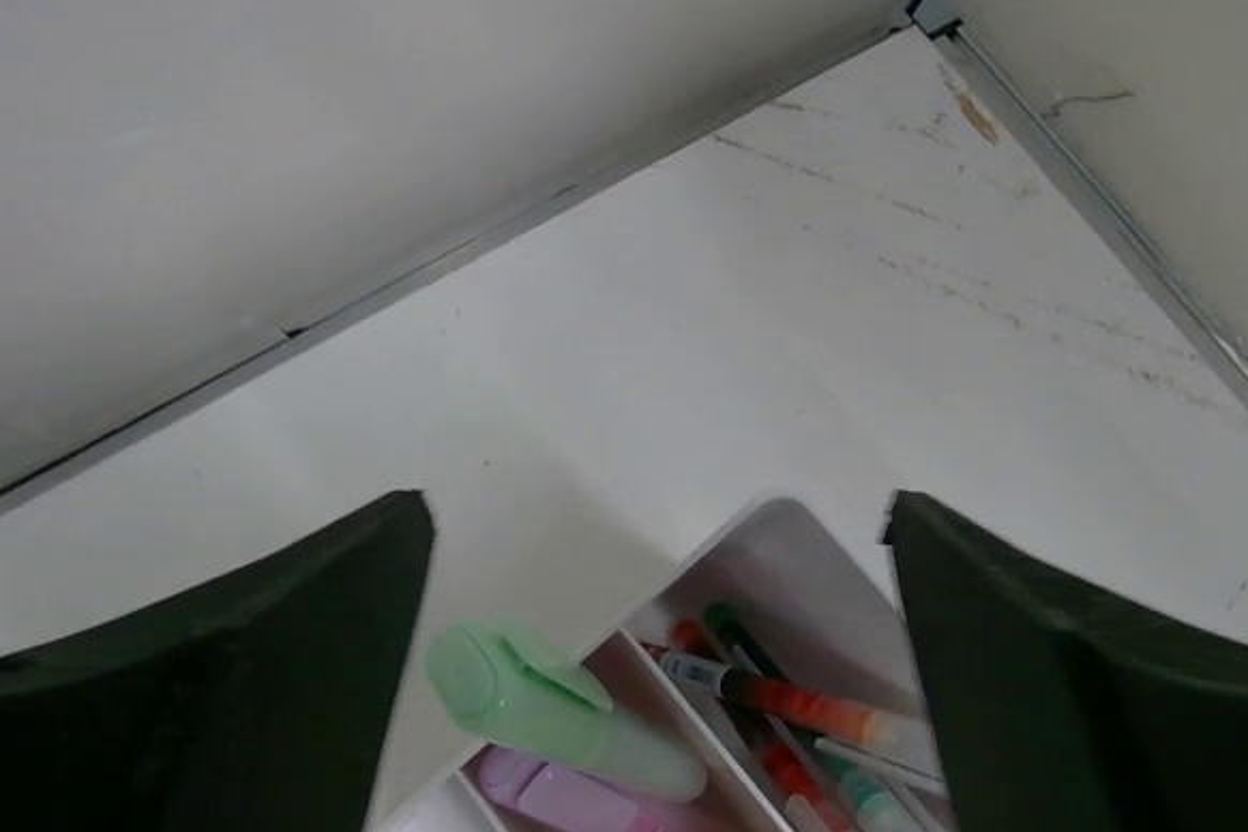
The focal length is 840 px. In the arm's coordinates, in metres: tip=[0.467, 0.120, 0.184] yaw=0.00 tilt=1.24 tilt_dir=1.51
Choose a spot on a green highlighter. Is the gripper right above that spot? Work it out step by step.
Green highlighter: at (565, 712)
Going straight down, the gripper lands at: (594, 618)
Offset right in the image ~ -0.014 m
Offset up in the image ~ -0.034 m
Image right, in the arm's axes = (cos(yaw), sin(yaw)) = (cos(0.00), sin(0.00)) = (1.000, 0.000)
Image up, in the arm's axes = (-sin(yaw), cos(yaw)) = (0.000, 1.000)
Move = offset right * image right + offset up * image up = -0.014 * (1.000, 0.000) + (-0.034) * (0.000, 1.000) = (-0.014, -0.034) m
Goal = tip + move = (0.467, 0.120) + (-0.014, -0.034) = (0.453, 0.086) m
Distance to move = sqrt((-0.014)**2 + (-0.034)**2) = 0.037 m
Lined up (within 0.02 m)? 0.037 >= 0.02, so no
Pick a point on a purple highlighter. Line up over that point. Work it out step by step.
Purple highlighter: at (592, 800)
Going straight down, the gripper lands at: (594, 618)
Offset right in the image ~ -0.004 m
Offset up in the image ~ -0.054 m
Image right, in the arm's axes = (cos(yaw), sin(yaw)) = (cos(0.00), sin(0.00)) = (1.000, 0.000)
Image up, in the arm's axes = (-sin(yaw), cos(yaw)) = (0.000, 1.000)
Move = offset right * image right + offset up * image up = -0.004 * (1.000, 0.000) + (-0.054) * (0.000, 1.000) = (-0.004, -0.054) m
Goal = tip + move = (0.467, 0.120) + (-0.004, -0.054) = (0.463, 0.066) m
Distance to move = sqrt((-0.004)**2 + (-0.054)**2) = 0.054 m
Lined up already (within 0.02 m)? 0.054 >= 0.02, so no
